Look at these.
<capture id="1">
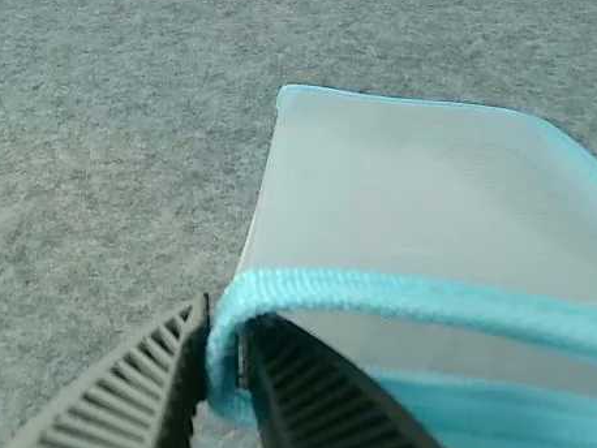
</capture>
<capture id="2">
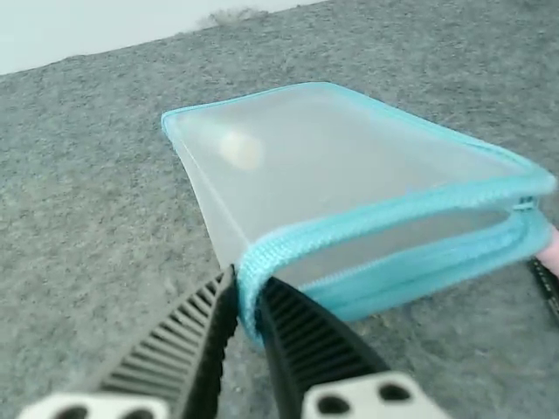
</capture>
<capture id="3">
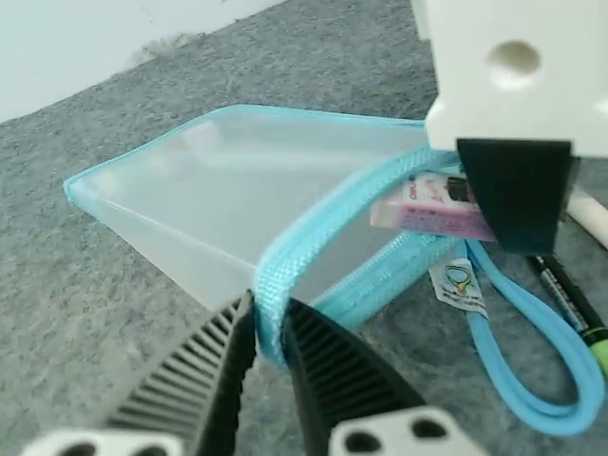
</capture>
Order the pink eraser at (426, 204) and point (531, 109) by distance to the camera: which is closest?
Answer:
Point (531, 109)
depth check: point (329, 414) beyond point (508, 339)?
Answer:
No
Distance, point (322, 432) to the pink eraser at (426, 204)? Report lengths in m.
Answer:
Approximately 0.066 meters
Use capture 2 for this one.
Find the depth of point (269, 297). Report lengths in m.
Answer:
Approximately 0.108 meters
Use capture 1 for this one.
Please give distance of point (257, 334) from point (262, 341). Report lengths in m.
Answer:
Approximately 0.003 meters
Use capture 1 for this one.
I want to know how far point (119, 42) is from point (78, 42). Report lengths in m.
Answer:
Approximately 0.023 meters
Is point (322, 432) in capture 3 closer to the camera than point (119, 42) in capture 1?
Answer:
Yes
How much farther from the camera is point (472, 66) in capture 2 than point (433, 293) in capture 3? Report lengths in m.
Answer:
0.086 meters
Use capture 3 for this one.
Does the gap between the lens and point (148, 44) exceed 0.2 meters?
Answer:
Yes
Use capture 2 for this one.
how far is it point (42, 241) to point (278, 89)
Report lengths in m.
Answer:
Approximately 0.185 meters
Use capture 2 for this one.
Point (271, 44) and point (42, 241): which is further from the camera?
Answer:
Point (271, 44)
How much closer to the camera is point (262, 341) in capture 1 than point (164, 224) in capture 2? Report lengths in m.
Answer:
0.114 meters
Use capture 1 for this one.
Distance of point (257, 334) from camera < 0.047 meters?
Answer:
No
